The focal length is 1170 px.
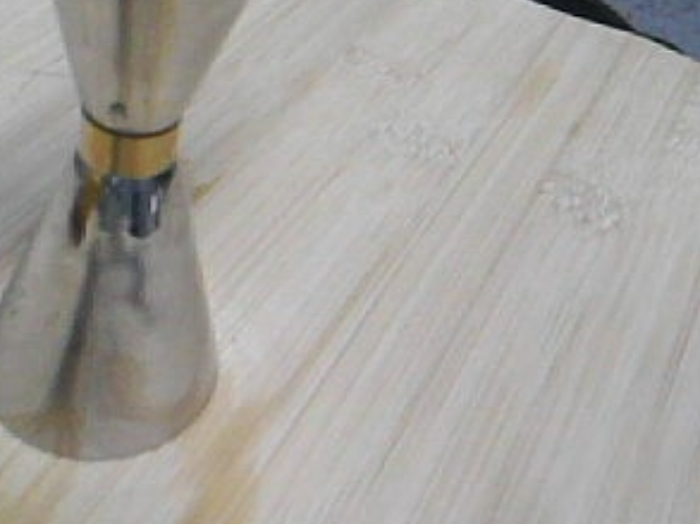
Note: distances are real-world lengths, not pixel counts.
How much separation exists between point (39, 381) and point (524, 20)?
0.609 ft

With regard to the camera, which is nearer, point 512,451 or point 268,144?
point 512,451

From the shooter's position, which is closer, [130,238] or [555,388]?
[130,238]

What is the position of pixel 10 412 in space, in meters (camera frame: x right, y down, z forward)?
(-0.055, 0.024, 0.195)

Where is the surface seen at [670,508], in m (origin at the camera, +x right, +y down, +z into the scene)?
(0.057, 0.043, 0.216)

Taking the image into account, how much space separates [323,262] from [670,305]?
7.6 cm

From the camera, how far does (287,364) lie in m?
0.217

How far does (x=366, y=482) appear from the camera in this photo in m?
0.204

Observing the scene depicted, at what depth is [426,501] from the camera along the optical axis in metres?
0.205

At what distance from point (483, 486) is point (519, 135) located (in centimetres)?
10.4

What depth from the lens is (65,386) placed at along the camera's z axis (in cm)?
19.6

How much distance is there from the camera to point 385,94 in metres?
0.283

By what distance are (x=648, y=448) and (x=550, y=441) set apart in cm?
2.0

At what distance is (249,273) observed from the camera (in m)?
0.231

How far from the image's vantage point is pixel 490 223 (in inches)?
10.23

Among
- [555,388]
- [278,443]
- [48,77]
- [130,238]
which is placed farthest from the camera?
[48,77]

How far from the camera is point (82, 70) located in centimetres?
16.0

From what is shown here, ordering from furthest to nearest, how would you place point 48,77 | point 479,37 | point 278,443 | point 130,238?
point 479,37 > point 48,77 > point 278,443 > point 130,238

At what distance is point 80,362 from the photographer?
195mm

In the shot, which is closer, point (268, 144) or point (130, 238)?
point (130, 238)

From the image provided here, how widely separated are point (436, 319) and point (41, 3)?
12.2 centimetres

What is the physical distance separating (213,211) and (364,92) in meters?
0.061

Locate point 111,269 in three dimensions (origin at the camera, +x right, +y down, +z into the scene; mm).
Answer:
(-38, 1, 187)
